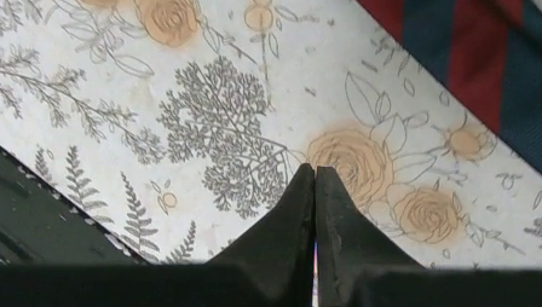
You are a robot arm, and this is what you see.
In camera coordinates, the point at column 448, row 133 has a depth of 217 millimeters.
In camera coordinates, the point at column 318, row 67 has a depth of 225 millimeters.
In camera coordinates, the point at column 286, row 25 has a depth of 223 millimeters.
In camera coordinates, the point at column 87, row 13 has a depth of 248 millimeters.
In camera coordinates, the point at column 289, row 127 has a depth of 237 millimeters.
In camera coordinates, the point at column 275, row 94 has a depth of 234 millimeters.
